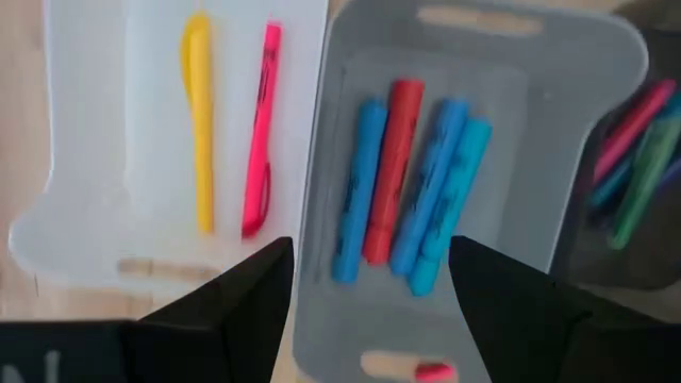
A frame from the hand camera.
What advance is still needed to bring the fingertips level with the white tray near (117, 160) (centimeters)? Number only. 12.4
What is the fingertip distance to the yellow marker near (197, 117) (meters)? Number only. 0.163
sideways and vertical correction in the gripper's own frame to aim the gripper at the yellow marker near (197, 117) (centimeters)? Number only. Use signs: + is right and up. -10.3, 2.7
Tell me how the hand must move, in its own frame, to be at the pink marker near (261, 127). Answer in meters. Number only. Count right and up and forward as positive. -0.063, 0.021, 0.123
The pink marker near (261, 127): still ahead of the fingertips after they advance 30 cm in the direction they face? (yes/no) no
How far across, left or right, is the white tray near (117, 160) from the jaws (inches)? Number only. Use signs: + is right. -6.3
